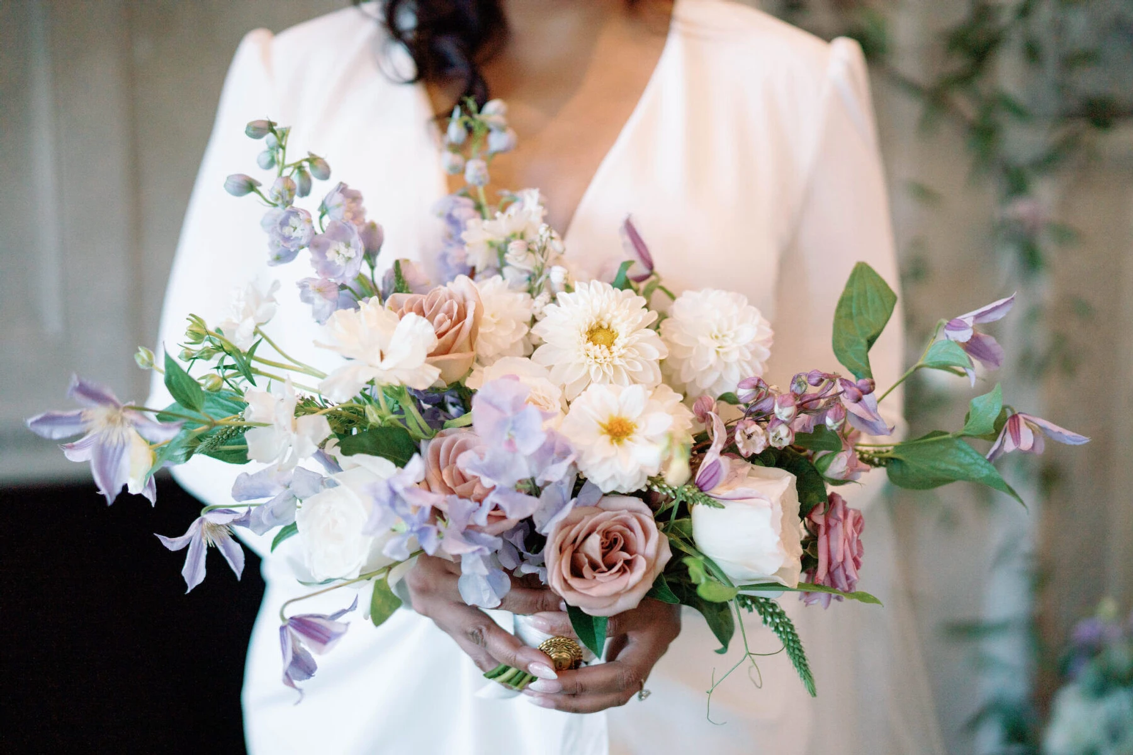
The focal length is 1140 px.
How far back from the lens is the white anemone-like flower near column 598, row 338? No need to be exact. 59 centimeters
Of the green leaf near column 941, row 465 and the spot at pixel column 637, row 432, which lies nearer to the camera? The spot at pixel column 637, row 432
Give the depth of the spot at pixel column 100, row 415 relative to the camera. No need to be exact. 51 centimeters
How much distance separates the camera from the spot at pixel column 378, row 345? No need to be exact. 55 centimeters
